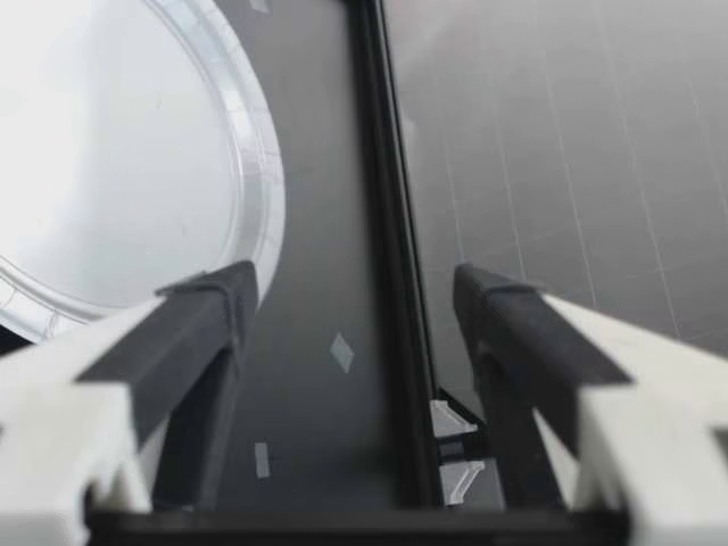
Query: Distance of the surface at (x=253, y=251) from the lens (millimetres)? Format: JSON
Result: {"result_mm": 432}
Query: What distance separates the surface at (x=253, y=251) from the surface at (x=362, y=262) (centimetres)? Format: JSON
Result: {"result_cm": 15}
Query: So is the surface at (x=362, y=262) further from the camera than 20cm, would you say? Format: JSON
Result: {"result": true}
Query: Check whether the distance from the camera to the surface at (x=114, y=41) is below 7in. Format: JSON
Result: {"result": false}
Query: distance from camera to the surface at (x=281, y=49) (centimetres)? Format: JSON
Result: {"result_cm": 54}
